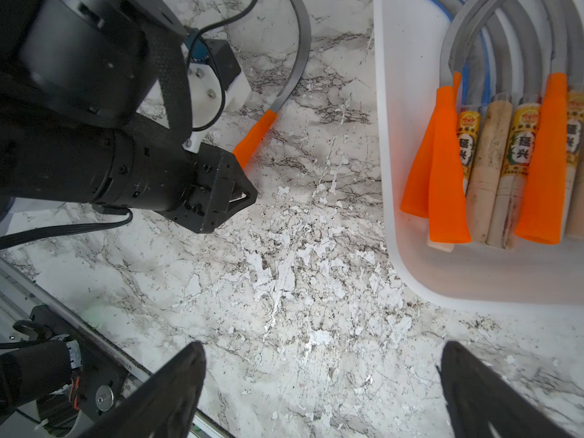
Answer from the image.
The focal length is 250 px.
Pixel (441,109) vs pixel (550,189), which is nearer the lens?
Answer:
Pixel (550,189) is nearer the lens.
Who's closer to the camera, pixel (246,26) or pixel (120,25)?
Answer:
Pixel (120,25), I think.
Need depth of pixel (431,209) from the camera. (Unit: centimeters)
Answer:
Close to 20.7 centimetres.
